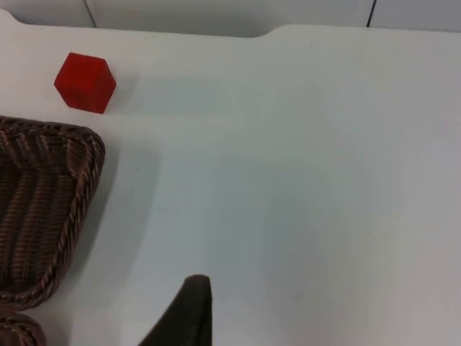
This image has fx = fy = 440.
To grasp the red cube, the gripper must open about 6.9 cm.
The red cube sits 52.2 cm from the camera.
